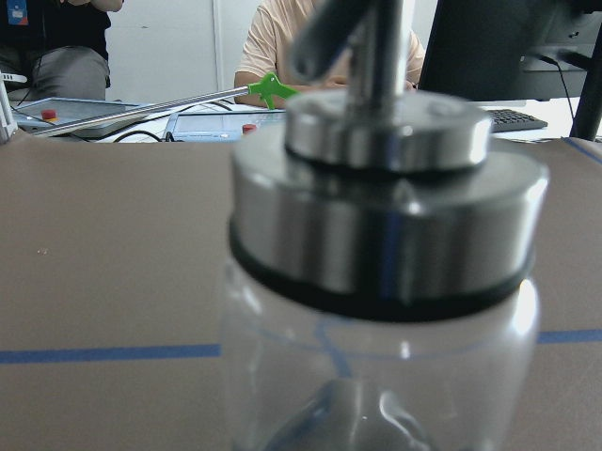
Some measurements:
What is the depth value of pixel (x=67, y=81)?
Its depth is about 1308mm.
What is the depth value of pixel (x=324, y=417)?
Its depth is about 217mm.
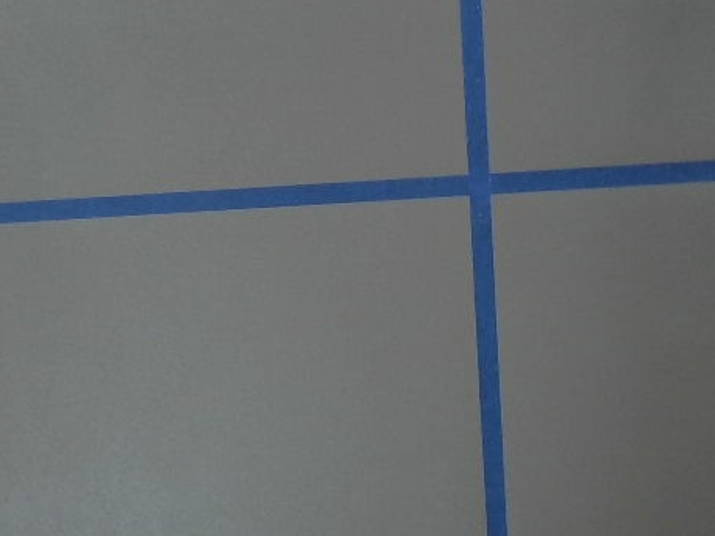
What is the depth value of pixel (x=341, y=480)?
Its depth is about 364mm.
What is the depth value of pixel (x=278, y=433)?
Its depth is about 364mm.
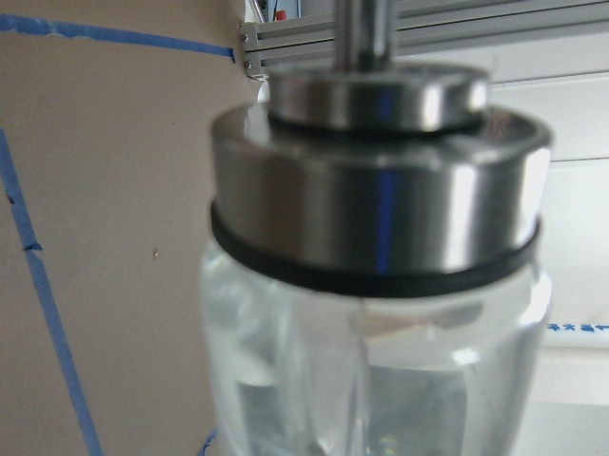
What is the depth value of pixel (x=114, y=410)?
Its depth is about 328mm.
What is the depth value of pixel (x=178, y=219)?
Its depth is about 419mm.
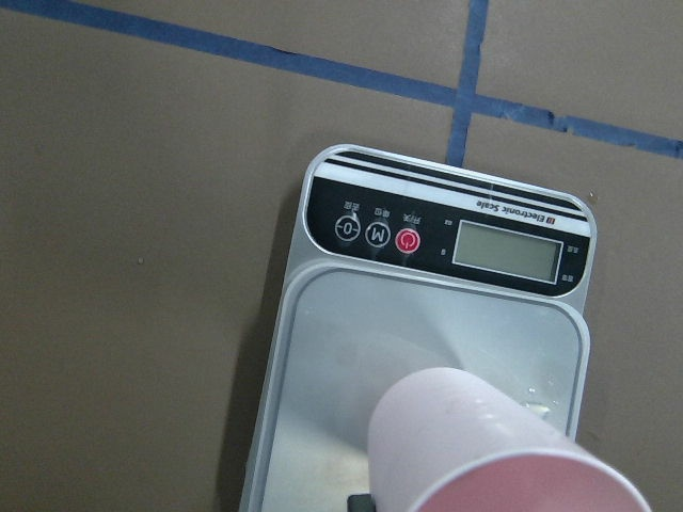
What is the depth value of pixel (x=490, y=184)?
Its depth is about 240mm.
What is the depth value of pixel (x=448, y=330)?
Its depth is about 224mm.
